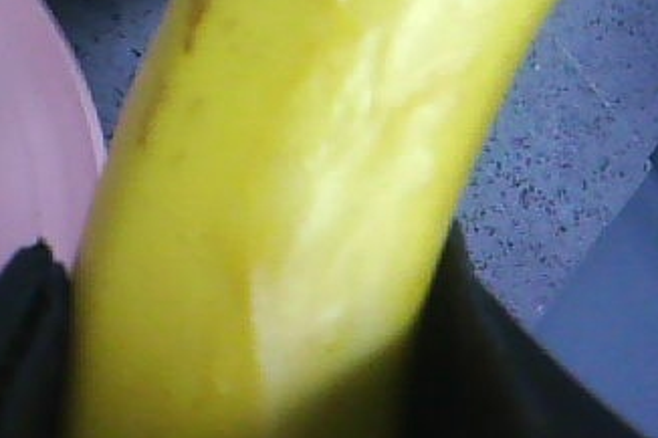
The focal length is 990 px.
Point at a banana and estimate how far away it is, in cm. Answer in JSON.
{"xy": [362, 3], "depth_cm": 9.9}
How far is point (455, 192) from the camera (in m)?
0.109
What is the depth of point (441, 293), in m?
0.111
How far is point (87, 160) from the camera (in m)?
0.247
